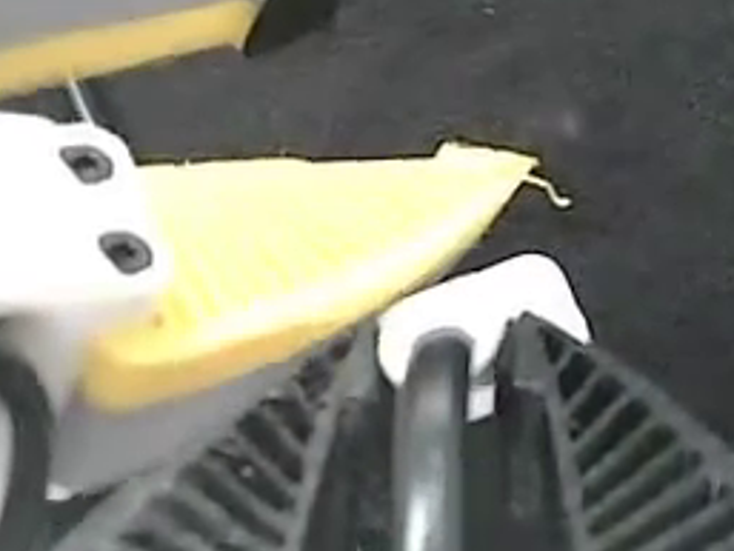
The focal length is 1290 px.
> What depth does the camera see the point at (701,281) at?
217 millimeters
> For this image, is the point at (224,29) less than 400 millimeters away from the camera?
yes
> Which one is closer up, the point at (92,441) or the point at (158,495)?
the point at (158,495)
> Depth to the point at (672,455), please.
104 millimeters
